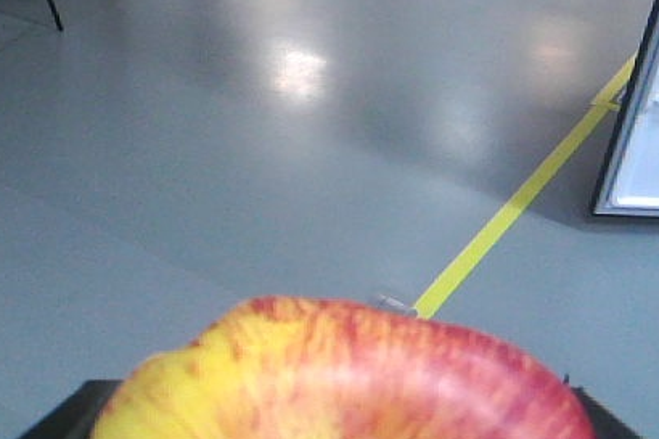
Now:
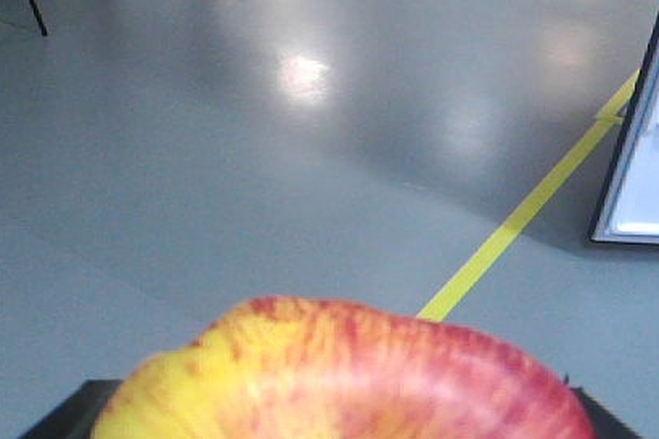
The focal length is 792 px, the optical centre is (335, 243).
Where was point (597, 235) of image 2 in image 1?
[598, 209]
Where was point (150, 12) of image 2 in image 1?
[160, 7]
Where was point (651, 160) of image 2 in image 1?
[649, 136]
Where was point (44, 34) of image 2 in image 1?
[59, 29]
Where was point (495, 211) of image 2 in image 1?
[500, 190]
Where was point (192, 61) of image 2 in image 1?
[204, 54]
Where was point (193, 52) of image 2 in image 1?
[204, 45]
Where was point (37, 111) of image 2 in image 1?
[60, 101]
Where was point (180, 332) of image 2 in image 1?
[213, 299]
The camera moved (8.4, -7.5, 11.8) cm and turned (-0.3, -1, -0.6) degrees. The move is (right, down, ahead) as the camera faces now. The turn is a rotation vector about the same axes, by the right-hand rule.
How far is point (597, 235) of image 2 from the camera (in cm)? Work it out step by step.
Match in image 1: (598, 209)
Lens distortion: small
Corrected for the turn = (598, 209) rotated by (0.3, 1, 0.6) degrees = (614, 207)
Parallax in y = 207 - 235 = -28 px
Pixels from centre = 207 - 243 = -36 px
Depth = (focal length * move down - pixels from centre * move ahead) / parallax = (792 * (-7.5) - (-36) * 11.8) / (-28) = (-5940 - (-424.8)) / (-28) = -5515.2 / (-28) = 197.0 cm
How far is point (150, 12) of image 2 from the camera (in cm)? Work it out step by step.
Match in image 1: (160, 7)
Lens distortion: small
Corrected for the turn = (160, 7) rotated by (0.3, 1, 0.6) degrees = (177, 2)
Parallax in x = 177 - 150 = 27 px
Pixels from centre = 177 - 335 = -158 px
Depth = (focal length * move right - pixels from centre * move ahead) / parallax = (792 * 8.4 - (-158) * 11.8) / 27 = (6652.8 - (-1864.4)) / 27 = 8517.2 / 27 = 315.5 cm
